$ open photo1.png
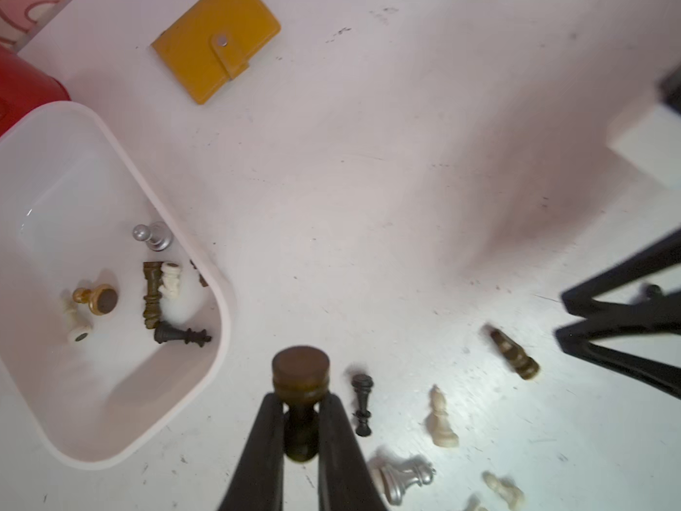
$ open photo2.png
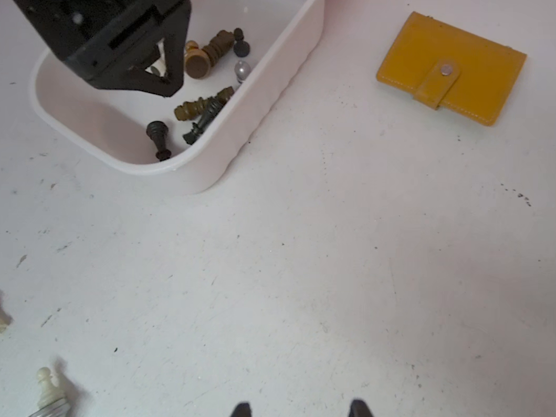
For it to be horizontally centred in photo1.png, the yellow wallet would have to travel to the right.
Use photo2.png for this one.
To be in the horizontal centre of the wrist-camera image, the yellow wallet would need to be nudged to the left.
